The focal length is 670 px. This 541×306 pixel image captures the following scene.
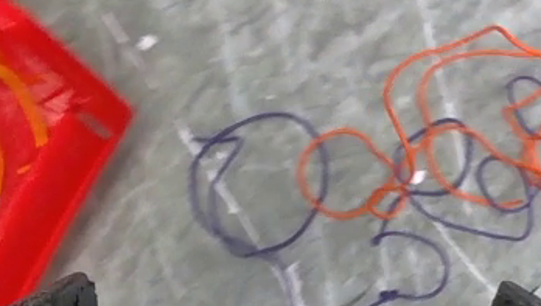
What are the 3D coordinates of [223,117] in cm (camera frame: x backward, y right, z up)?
(-31.5, -2.1, 1.6)

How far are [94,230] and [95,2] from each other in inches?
4.05

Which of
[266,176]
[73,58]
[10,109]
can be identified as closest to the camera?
[73,58]

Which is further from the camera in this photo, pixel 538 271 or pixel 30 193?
pixel 538 271

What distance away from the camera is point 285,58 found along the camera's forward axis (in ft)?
1.07

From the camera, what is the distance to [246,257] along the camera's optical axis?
0.995 feet

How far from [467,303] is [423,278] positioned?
0.086 feet

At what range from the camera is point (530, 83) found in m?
0.35

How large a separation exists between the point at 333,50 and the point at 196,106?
73 millimetres

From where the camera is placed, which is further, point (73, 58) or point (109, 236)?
point (109, 236)

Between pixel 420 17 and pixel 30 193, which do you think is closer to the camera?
pixel 30 193

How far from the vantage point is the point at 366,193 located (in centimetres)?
32.1

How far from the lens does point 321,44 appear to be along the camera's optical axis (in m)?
0.33

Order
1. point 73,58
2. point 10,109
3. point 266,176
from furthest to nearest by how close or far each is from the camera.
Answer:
point 266,176
point 10,109
point 73,58

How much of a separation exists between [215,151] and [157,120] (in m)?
0.03

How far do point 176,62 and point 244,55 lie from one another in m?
0.03

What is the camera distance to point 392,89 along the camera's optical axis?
0.34 meters

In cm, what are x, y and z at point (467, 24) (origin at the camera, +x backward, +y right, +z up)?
(-35.1, 10.3, 6.7)

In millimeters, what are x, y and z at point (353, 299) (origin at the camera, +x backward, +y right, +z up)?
(-309, 39, -69)

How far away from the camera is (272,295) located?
0.992 ft

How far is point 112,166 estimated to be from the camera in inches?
11.82

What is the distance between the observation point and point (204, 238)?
0.30m

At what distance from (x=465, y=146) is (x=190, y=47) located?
14.4 centimetres
